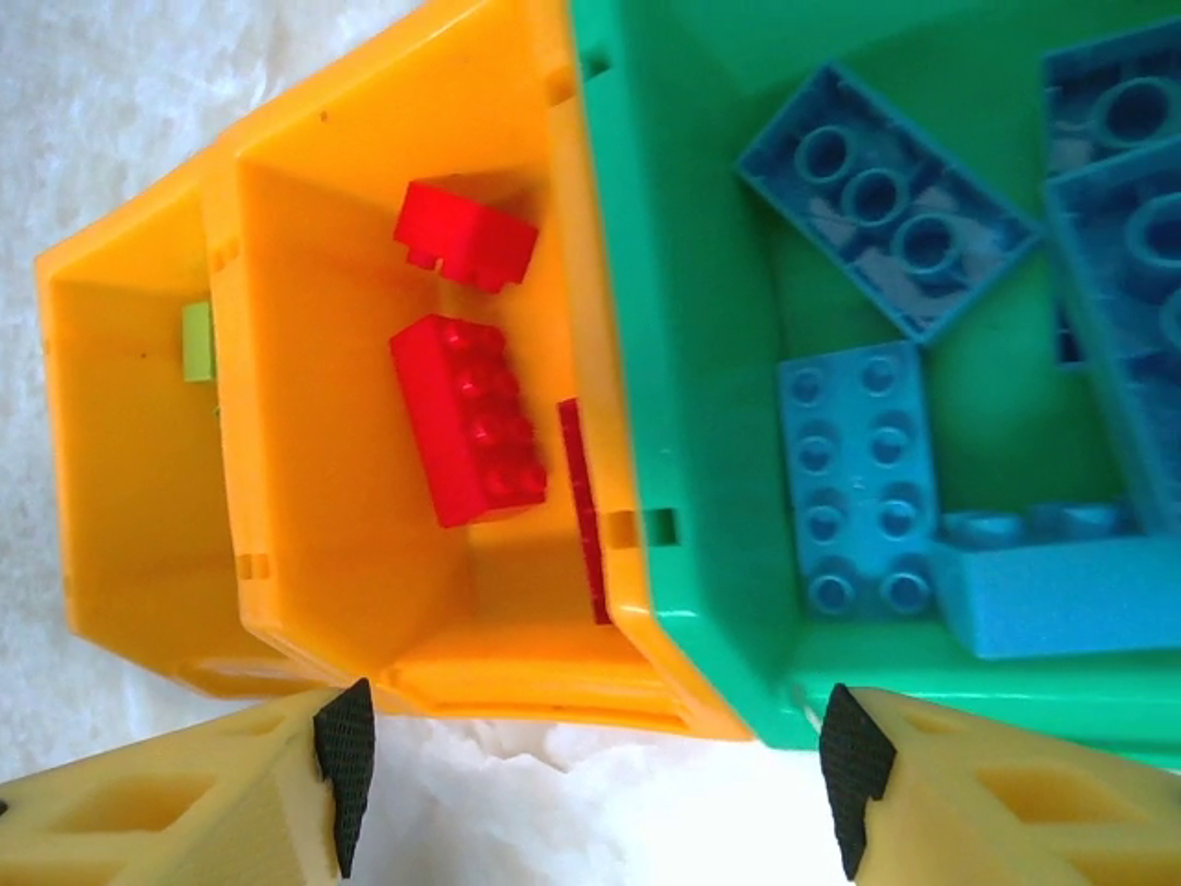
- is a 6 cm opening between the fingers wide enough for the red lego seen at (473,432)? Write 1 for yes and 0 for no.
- 1
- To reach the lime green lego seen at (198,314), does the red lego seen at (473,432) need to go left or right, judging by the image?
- Left
